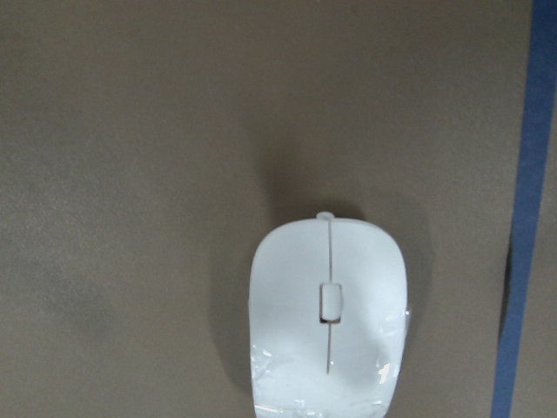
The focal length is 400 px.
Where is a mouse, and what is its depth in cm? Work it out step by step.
Pixel: (327, 302)
Edge pixels: (249, 314), (407, 314)
Apparent size = 407 - 249 = 158 px
Actual size ≈ 5.8 cm
Depth = focal length × actual size / apparent size = 400 × 5.8 / 158 = 14.7 cm
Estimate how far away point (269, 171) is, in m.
0.140
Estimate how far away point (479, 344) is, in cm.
18.3
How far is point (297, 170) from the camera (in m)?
0.141
